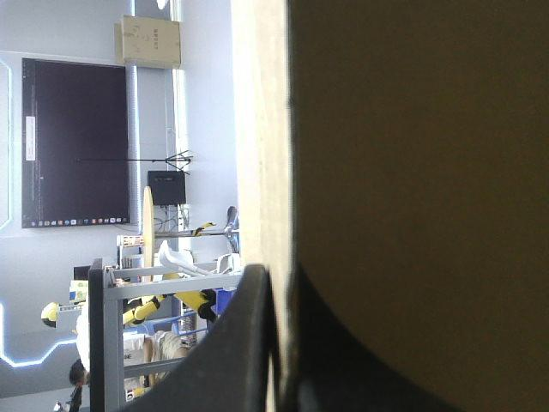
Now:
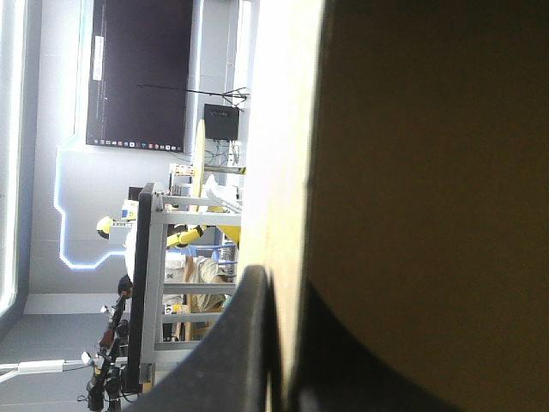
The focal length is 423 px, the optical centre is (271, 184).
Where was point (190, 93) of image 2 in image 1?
[131, 163]
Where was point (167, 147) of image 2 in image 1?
[112, 219]
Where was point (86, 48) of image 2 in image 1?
[16, 130]
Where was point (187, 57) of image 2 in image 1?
[125, 128]
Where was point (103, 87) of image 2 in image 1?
[37, 166]
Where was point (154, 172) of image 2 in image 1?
[101, 247]
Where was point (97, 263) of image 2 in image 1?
[43, 357]
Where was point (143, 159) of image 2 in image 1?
[87, 235]
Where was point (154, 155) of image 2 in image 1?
[99, 230]
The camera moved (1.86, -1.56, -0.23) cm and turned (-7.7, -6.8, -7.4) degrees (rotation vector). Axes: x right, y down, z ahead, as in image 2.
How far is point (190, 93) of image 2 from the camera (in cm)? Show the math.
Match in image 1: (131, 163)
Lens distortion: small
With the camera's turn undone = (131, 163) rotated by (7.7, 6.8, 7.4) degrees = (190, 92)
Disparity in y = 92 - 93 = -1 px, too small to triangulate
Depth by eye ≈ 502.6 cm
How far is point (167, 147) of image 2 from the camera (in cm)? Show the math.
Match in image 1: (112, 219)
Lens distortion: small
With the camera's turn undone = (112, 219) rotated by (7.7, 6.8, 7.4) degrees = (167, 145)
Disparity in y = 145 - 147 = -2 px, too small to triangulate
Depth by eye ≈ 503.6 cm
